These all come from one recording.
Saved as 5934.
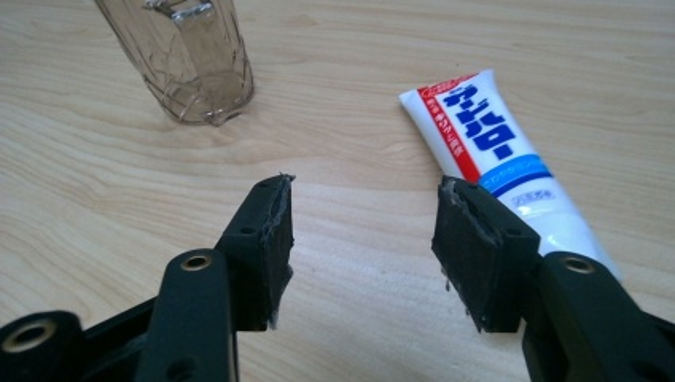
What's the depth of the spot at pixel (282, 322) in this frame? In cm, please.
Along the camera's viewing axis, the spot at pixel (282, 322) is 15.4 centimetres out.
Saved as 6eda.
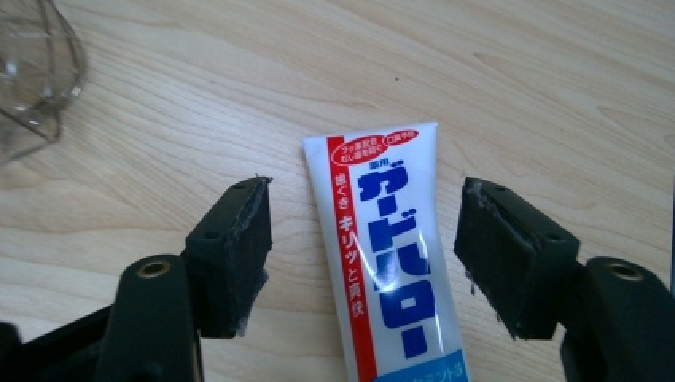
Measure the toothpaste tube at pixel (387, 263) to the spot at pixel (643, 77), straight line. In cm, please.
A string stretched from the toothpaste tube at pixel (387, 263) to the spot at pixel (643, 77) would measure 20.8 centimetres.
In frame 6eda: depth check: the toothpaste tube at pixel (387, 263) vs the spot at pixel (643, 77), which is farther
Of the toothpaste tube at pixel (387, 263) and the spot at pixel (643, 77), the more distant from the viewpoint is the spot at pixel (643, 77).
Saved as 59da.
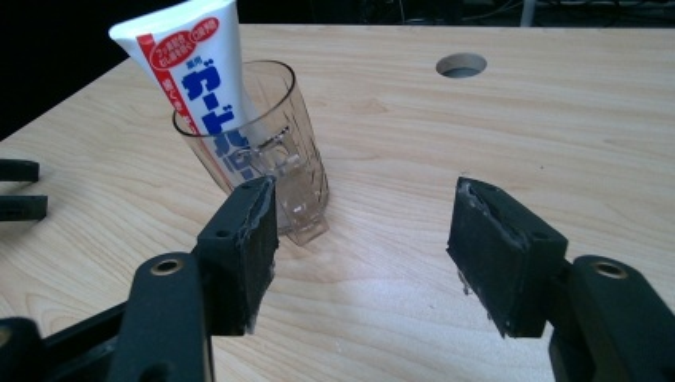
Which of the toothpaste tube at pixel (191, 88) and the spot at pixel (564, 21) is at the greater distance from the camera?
Measured from the camera, the farther of the toothpaste tube at pixel (191, 88) and the spot at pixel (564, 21) is the spot at pixel (564, 21).
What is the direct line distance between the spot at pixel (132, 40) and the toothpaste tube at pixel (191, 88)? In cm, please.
The spot at pixel (132, 40) and the toothpaste tube at pixel (191, 88) are 3.2 centimetres apart.
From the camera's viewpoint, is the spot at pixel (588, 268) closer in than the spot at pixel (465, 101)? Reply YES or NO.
YES
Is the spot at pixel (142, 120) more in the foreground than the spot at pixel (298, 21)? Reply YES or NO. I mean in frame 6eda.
YES
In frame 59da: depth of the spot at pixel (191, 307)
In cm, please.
The depth of the spot at pixel (191, 307) is 5.8 centimetres.
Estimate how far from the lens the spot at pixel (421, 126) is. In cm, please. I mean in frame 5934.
Measured from the camera, the spot at pixel (421, 126) is 20.2 centimetres away.
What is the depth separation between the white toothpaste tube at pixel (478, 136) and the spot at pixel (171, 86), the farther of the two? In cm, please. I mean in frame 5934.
The additional distance from the camera to the spot at pixel (171, 86), beyond the white toothpaste tube at pixel (478, 136), is 4.9 centimetres.
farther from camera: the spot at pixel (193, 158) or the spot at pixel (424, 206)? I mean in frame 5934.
Of the spot at pixel (193, 158) and the spot at pixel (424, 206), the camera is farther from the spot at pixel (193, 158).
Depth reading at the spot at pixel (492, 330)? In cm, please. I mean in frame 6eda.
The z-distance from the camera to the spot at pixel (492, 330) is 14.5 centimetres.
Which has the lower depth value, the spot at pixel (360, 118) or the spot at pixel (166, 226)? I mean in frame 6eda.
The nearer to the camera, of the spot at pixel (360, 118) and the spot at pixel (166, 226), is the spot at pixel (166, 226).
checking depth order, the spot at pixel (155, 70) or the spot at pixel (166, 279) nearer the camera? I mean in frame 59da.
Comparing the spot at pixel (155, 70) with the spot at pixel (166, 279), the nearer to the camera is the spot at pixel (166, 279).
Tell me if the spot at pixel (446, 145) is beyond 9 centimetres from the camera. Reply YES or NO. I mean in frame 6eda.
YES
